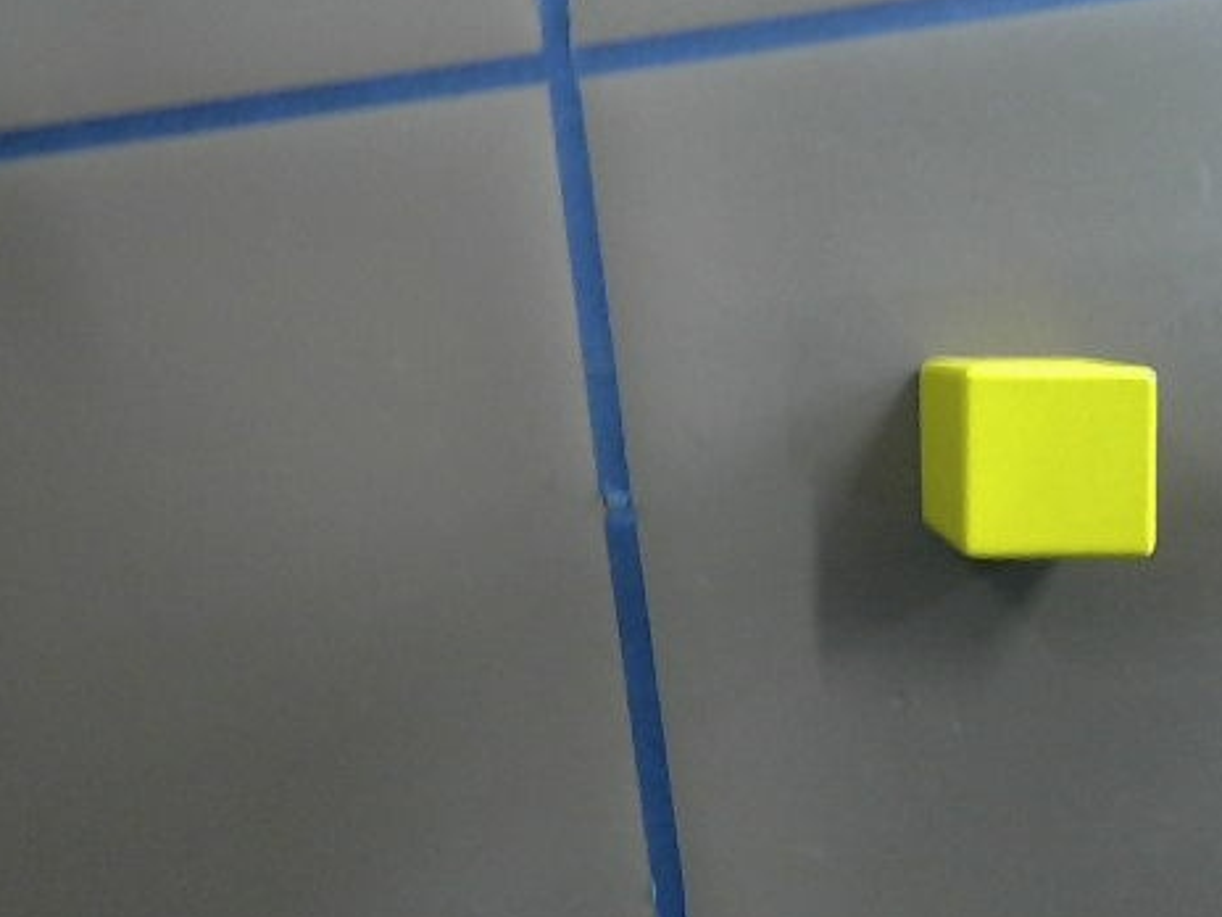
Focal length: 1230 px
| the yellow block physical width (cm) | 6.1 |
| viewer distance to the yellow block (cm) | 31.9 |
